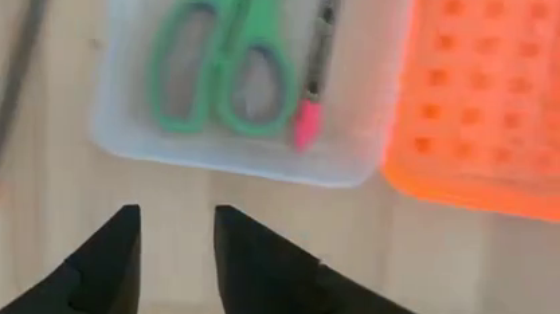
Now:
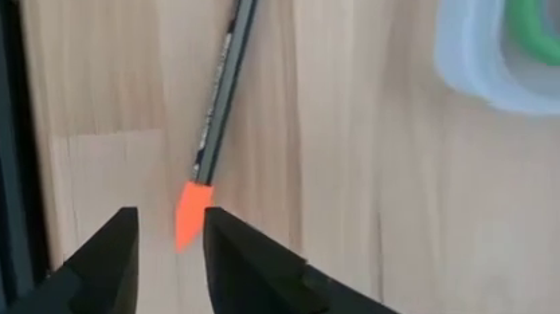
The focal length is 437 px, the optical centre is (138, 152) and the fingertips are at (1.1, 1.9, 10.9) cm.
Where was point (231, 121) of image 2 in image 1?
[2, 141]
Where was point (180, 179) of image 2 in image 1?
out of view
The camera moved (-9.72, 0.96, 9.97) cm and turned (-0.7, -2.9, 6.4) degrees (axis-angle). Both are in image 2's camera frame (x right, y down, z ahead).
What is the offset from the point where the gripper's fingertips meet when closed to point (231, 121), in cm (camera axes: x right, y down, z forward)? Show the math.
Same point in image 1: (2, 141)
Lens distortion: small
With the camera's turn undone = (2, 141) rotated by (0.7, 2.9, -6.4) degrees = (25, 150)
Disparity in x = 25 − 231 = -206 px
Pixels from centre = 25 − 138 = -113 px
Depth = (focal length × move right − pixels from centre × move ahead) / disparity = (437 × (-9.72) − (-113) × 9.97) / (-206) = (-4247.64 − (-1126.61)) / (-206) = -3121.03 / (-206) = 15.2 cm
Right of the camera = (x − centre x) × depth / focal length = (231 − 138) × 15.2 / 437 = 3.2 cm
Down from the camera = (y − centre y) × depth / focal length = (121 − 152) × 15.2 / 437 = -1.1 cm
Offset = (right, down, depth) − fingertips = (3.2, -1.1, 15.2) − (1.1, 1.9, 10.9) = (2.1, -3.0, 4.3) cm
Between the fingers? no
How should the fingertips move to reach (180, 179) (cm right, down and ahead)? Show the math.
Same point in image 1: out of view, so can't triangulate
Estimated depth ≈ 16.3 cm
Right of the camera = (x − centre x) × depth / focal length = (180 − 138) × 16.3 / 437 = 1.6 cm
Down from the camera = (y − centre y) × depth / focal length = (179 − 152) × 16.3 / 437 = 1.0 cm
Offset = (right, down, depth) − fingertips = (1.6, 1.0, 16.3) − (1.1, 1.9, 10.9) = (0.5, -0.9, 5.4) cm
Between the fingers? no
